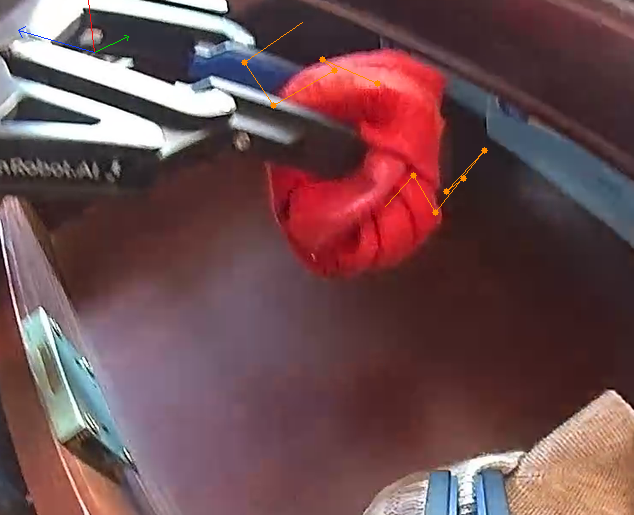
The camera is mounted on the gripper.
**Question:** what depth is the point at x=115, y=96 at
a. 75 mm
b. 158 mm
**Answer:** b

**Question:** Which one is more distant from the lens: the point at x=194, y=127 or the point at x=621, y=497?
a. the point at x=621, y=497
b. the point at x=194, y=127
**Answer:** b

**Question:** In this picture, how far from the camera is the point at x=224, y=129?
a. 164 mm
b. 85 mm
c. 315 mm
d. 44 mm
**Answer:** a

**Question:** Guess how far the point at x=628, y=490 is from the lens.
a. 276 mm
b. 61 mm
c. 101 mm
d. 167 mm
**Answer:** c

